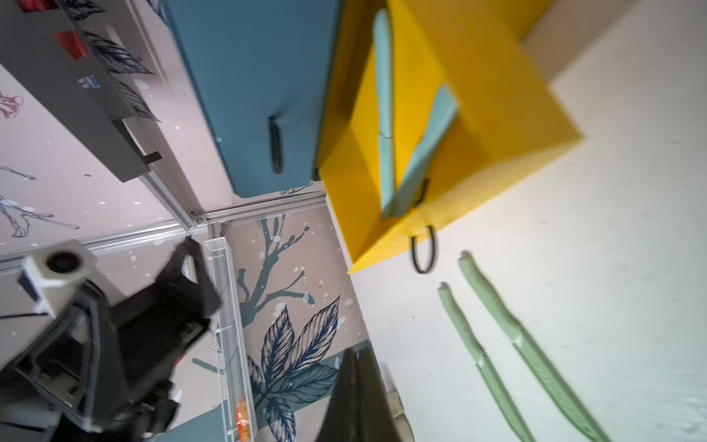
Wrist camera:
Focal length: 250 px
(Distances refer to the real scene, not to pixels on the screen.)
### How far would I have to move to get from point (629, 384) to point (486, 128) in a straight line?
0.21 m

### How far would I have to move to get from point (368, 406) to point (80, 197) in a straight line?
0.79 m

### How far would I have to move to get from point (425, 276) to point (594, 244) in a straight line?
0.22 m

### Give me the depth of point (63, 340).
0.14 m

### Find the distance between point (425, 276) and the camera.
0.37 m

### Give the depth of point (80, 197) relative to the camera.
0.55 m

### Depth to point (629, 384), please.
0.17 m

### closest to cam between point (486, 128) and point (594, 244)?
point (486, 128)

